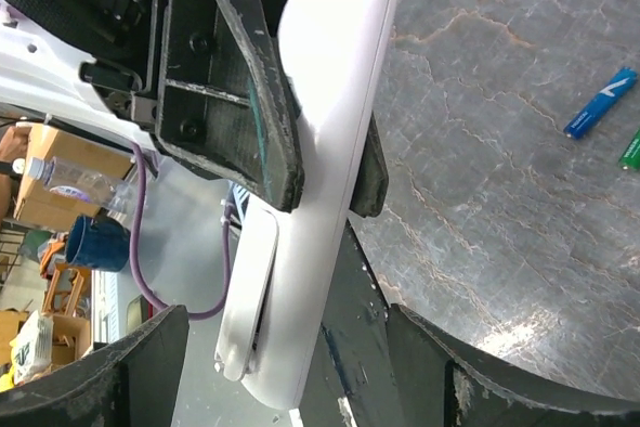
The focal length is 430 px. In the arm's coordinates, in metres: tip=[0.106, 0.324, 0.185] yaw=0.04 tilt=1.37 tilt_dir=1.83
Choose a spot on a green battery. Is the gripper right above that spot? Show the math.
Green battery: at (629, 162)
Where the gripper would land: (285, 312)
Offset right in the picture ≈ 0.097 m
Offset up in the picture ≈ 0.092 m
Picture right, in the arm's axes = (cos(yaw), sin(yaw)) = (cos(0.04), sin(0.04)) = (0.999, 0.040)
Picture up, in the arm's axes = (-sin(yaw), cos(yaw)) = (-0.040, 0.999)
Move = offset right · picture right + offset up · picture up = 0.097 · (0.999, 0.040) + 0.092 · (-0.040, 0.999) = (0.093, 0.096) m
Goal = tip + move = (0.106, 0.324) + (0.093, 0.096) = (0.199, 0.420) m
Distance to move = √(0.093² + 0.096²) = 0.134 m
Lined up (within 0.02 m)? 0.134 ≥ 0.02, so no
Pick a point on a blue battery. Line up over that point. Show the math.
Blue battery: at (576, 130)
Where the gripper would land: (285, 312)
Offset right in the picture ≈ 0.080 m
Offset up in the picture ≈ 0.124 m
Picture right, in the arm's axes = (cos(yaw), sin(yaw)) = (cos(0.04), sin(0.04)) = (0.999, 0.040)
Picture up, in the arm's axes = (-sin(yaw), cos(yaw)) = (-0.040, 0.999)
Move = offset right · picture right + offset up · picture up = 0.080 · (0.999, 0.040) + 0.124 · (-0.040, 0.999) = (0.075, 0.127) m
Goal = tip + move = (0.106, 0.324) + (0.075, 0.127) = (0.181, 0.451) m
Distance to move = √(0.075² + 0.127²) = 0.147 m
Lined up before moving (within 0.02 m)? 0.147 ≥ 0.02, so no
